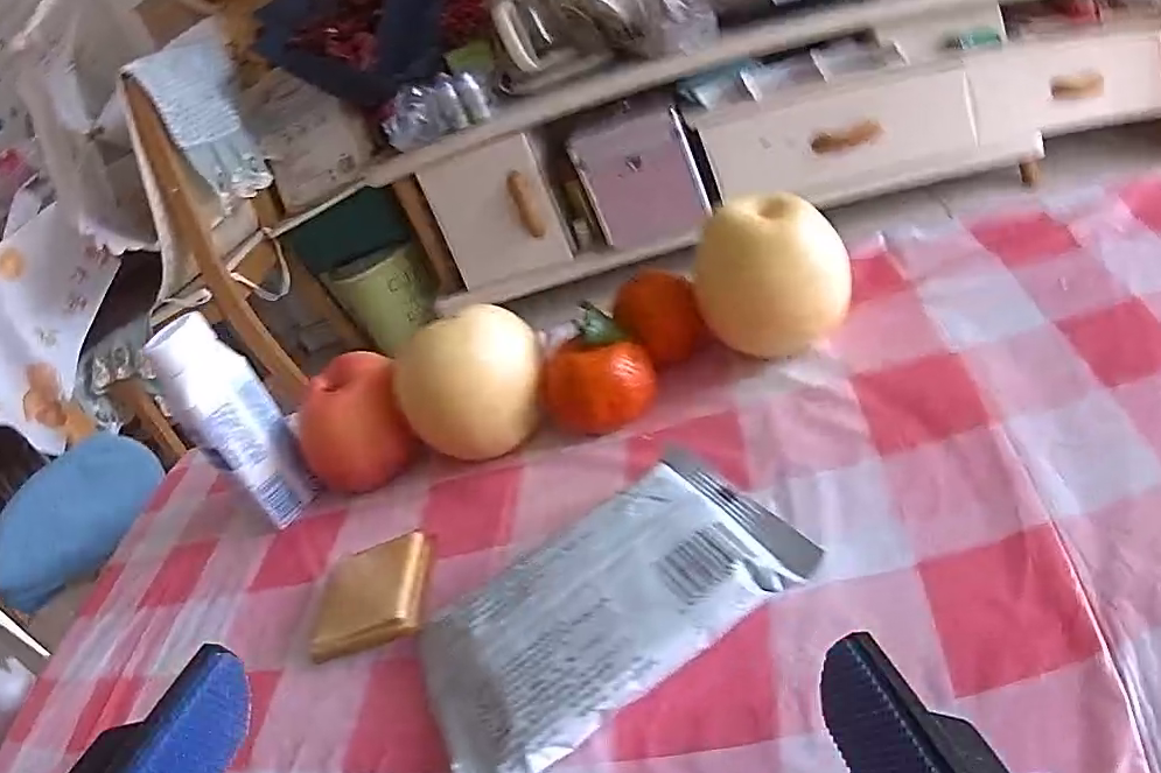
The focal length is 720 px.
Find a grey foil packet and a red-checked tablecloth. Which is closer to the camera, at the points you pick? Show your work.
Grey foil packet: pixel (603, 619), depth ≈ 23.4 cm
Red-checked tablecloth: pixel (1128, 526), depth ≈ 18.2 cm
Comparison: 18.2 < 23.4
Closer to the camera: red-checked tablecloth
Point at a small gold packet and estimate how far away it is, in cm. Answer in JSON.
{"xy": [372, 598], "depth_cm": 30.6}
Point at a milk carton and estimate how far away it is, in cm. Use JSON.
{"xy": [236, 421], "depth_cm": 37.7}
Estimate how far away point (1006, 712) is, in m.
0.16
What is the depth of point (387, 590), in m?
0.30
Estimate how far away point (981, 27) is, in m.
0.99
